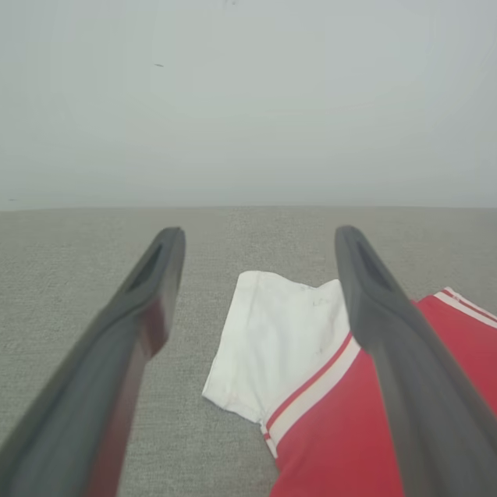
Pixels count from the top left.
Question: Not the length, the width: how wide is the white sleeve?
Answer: That'd be about 8.1cm.

